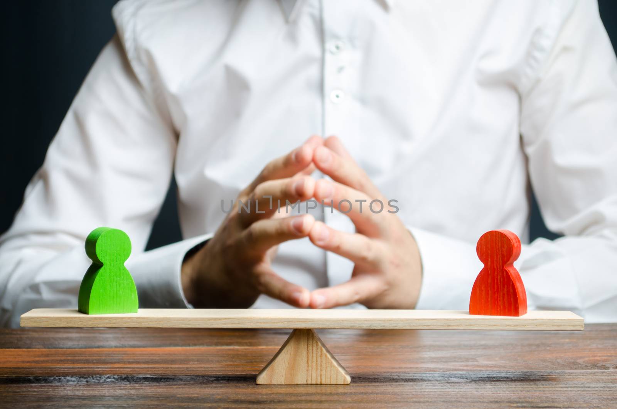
Of the wooden plank near (302, 321) and the green wooden figure near (107, 275), name the bigger one.
the wooden plank
Can you measure the triangular wooden fulcrum near (303, 362) to the red wooden figure near (498, 277)?
0.107m
real length of the red wooden figure near (498, 277)?
0.042m
How far is the green wooden figure near (107, 275) away from the wooden plank near (302, 321)?
0.100m
